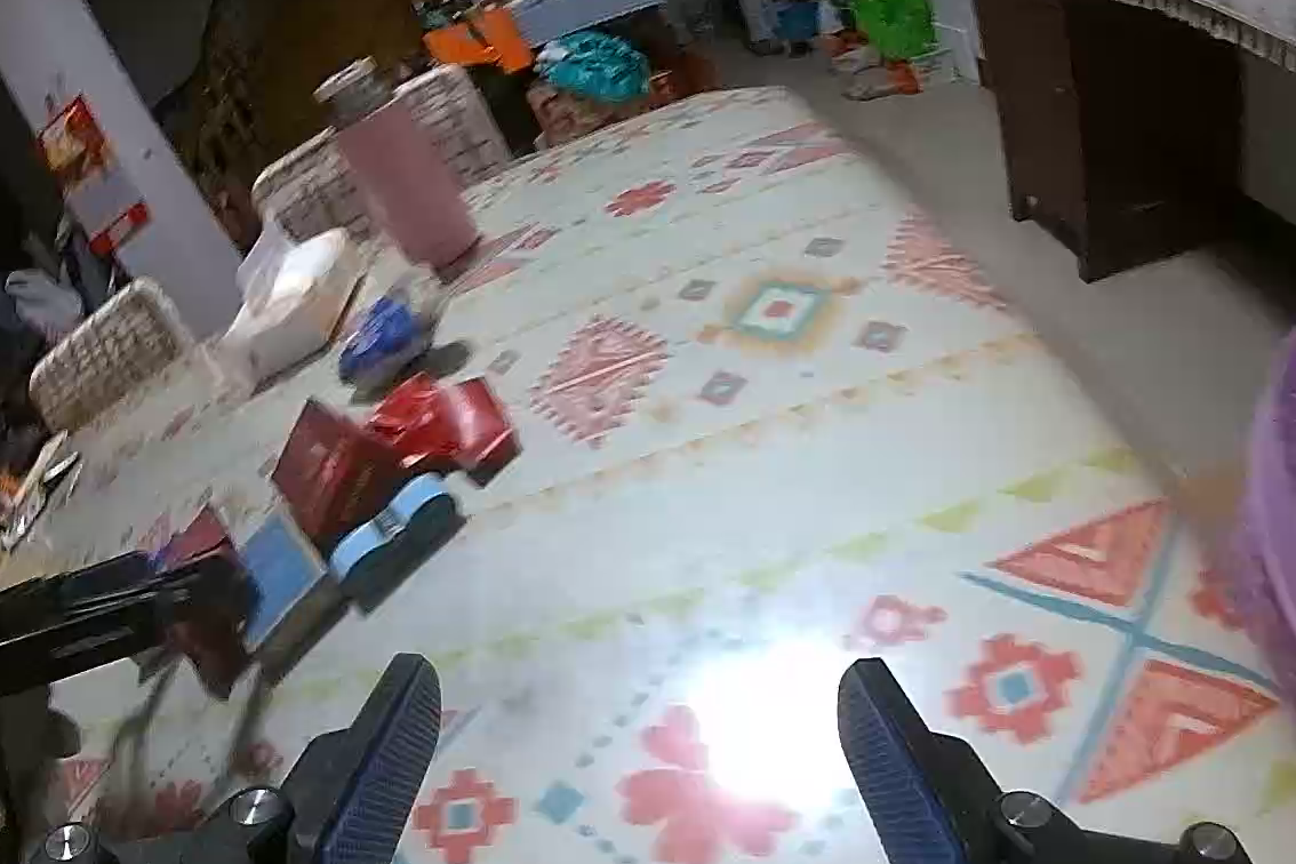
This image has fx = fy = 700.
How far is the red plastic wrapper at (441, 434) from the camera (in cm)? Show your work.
Physical span ≈ 5.6 cm
Endpoints: (407, 467), (489, 389)
Span in pixels = √((489 − 407)² + (467 − 389)²) = 113 px
Depth = focal length × physical span ÷ span in pixels = 700 × 5.6 ÷ 113 = 34.7 cm
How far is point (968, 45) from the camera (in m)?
2.22
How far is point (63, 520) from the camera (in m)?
0.60
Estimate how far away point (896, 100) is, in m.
2.46
